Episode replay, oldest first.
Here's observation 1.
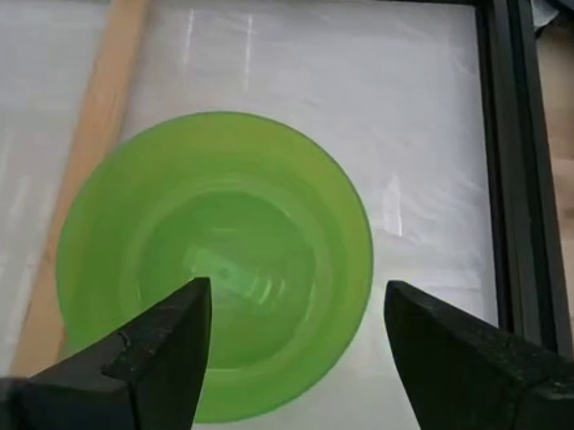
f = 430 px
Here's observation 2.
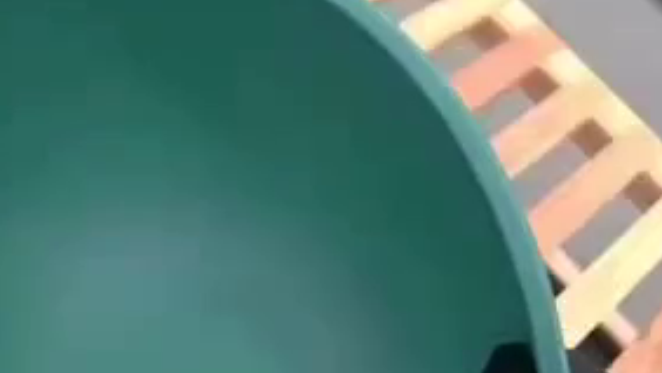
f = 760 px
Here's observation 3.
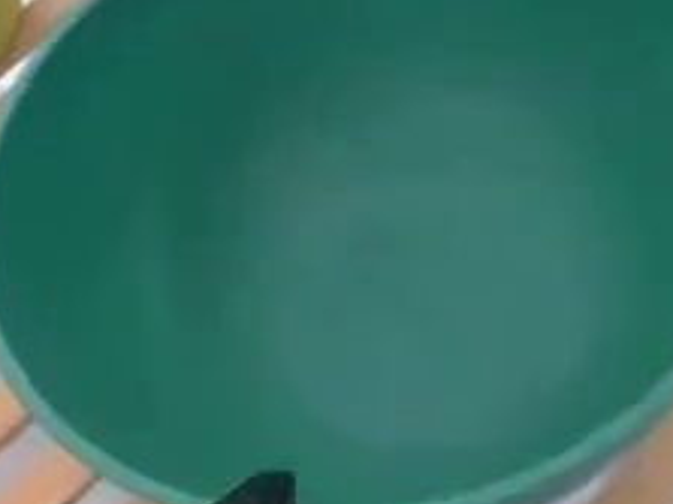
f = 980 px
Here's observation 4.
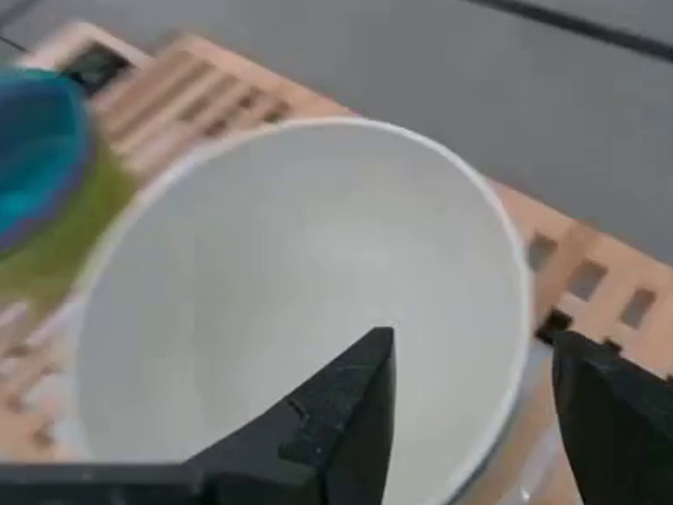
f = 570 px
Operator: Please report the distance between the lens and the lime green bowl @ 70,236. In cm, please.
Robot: roughly 30.3 cm
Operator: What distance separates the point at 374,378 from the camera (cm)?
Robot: roughly 8.3 cm
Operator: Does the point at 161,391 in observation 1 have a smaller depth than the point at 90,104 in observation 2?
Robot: yes
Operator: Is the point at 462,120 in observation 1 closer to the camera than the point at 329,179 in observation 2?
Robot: no
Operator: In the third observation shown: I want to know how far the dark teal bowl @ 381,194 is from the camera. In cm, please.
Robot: roughly 24.8 cm
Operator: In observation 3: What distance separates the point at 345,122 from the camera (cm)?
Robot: roughly 25.0 cm
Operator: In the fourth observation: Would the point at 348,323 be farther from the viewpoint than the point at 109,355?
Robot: yes
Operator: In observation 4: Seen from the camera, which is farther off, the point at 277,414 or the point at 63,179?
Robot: the point at 63,179
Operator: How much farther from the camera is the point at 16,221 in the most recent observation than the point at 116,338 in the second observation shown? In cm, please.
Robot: 12.3 cm
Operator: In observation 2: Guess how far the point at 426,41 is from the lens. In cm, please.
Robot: roughly 27.4 cm
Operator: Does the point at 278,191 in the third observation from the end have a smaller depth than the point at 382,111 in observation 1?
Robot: yes
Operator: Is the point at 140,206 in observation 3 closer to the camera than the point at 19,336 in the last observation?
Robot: yes
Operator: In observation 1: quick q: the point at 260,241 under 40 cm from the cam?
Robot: yes
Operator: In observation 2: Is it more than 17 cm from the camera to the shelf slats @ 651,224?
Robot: yes
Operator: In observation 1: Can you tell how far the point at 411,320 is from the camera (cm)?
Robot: roughly 9.0 cm
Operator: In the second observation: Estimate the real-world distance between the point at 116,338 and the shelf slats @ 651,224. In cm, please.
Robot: roughly 17.6 cm
